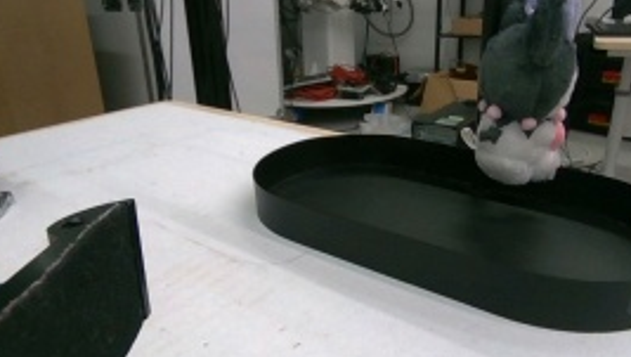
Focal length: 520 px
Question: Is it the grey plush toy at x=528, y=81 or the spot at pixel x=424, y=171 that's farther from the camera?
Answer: spot at pixel x=424, y=171

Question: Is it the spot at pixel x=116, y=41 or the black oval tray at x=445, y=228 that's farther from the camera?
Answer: spot at pixel x=116, y=41

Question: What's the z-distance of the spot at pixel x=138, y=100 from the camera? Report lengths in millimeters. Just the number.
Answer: 2407

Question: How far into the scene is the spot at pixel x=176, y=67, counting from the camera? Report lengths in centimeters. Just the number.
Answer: 215.7

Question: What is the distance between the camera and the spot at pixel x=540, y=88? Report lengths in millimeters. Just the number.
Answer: 306

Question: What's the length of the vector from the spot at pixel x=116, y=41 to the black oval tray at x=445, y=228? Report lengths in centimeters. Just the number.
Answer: 231.5

